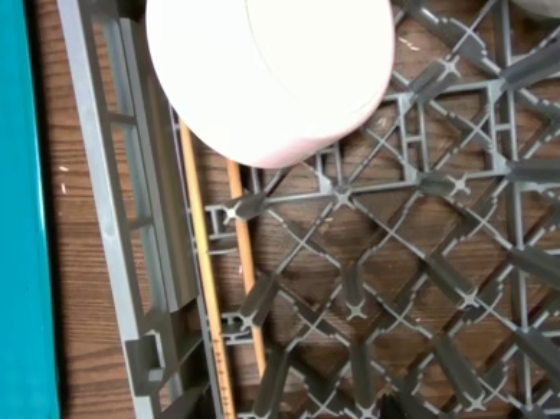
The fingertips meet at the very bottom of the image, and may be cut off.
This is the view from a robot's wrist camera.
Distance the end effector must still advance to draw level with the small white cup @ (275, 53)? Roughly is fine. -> approximately 12 centimetres
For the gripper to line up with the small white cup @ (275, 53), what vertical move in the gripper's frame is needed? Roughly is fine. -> up by 6 centimetres
